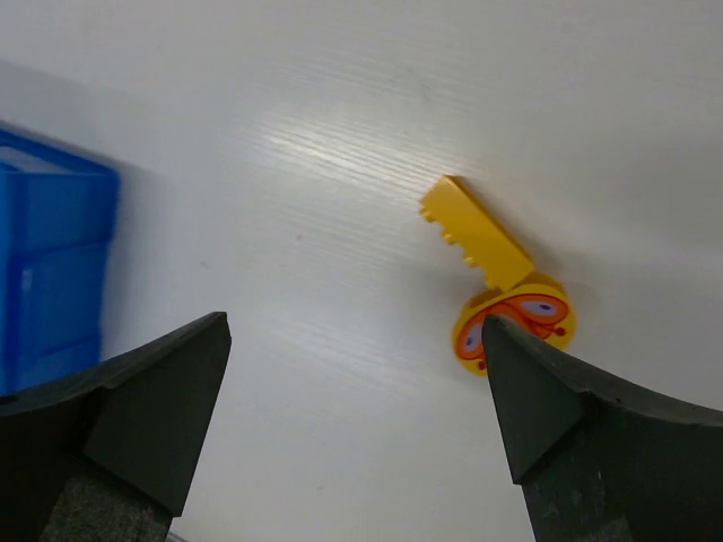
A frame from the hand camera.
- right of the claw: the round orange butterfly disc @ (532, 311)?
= yep
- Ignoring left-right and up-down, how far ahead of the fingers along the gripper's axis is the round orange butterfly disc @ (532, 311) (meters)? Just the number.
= 0.043
